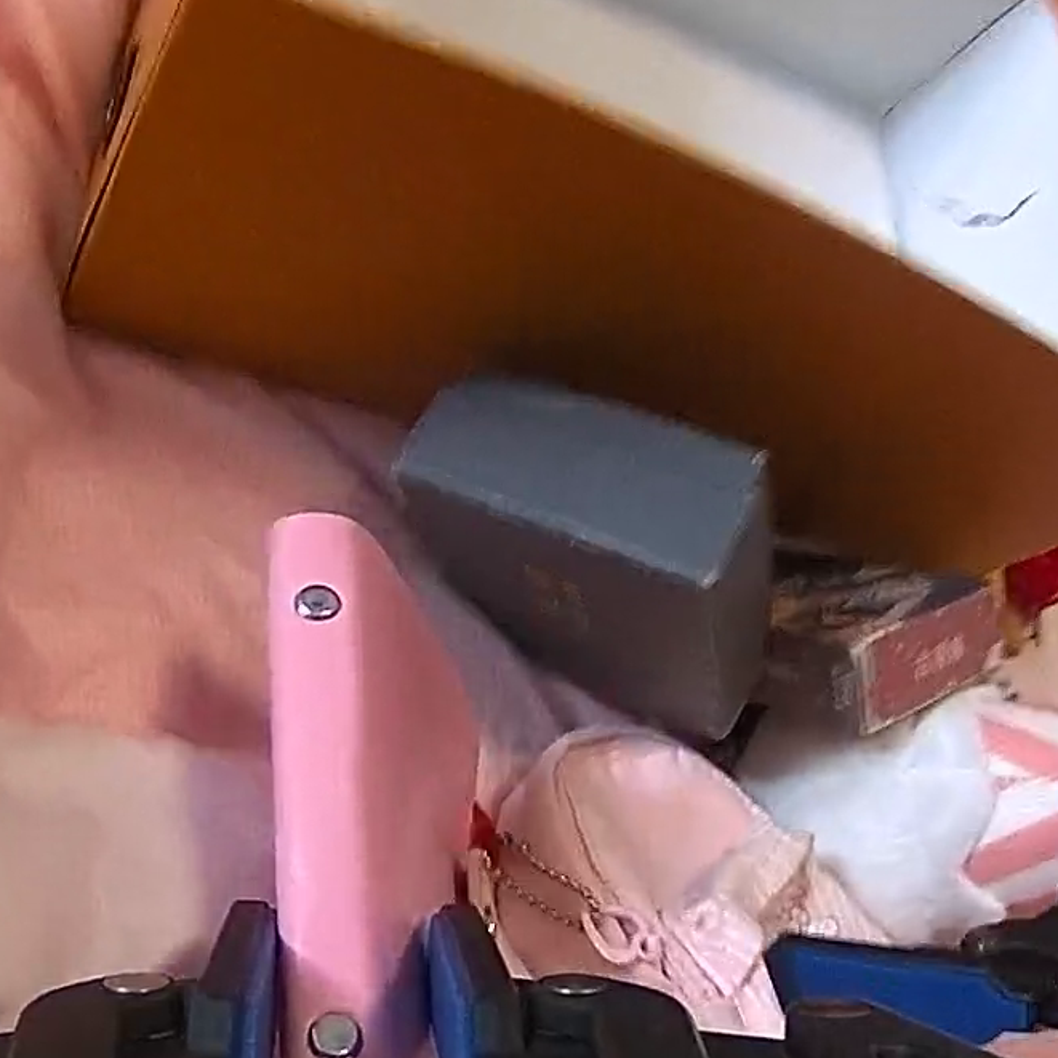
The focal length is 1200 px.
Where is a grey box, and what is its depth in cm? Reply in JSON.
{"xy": [588, 559], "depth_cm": 23.5}
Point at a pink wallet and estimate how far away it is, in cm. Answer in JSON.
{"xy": [356, 767], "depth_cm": 15.0}
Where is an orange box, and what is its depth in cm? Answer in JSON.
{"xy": [620, 223], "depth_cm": 21.3}
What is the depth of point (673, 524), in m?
0.227
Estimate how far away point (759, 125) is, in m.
0.392
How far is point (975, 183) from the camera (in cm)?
37.2
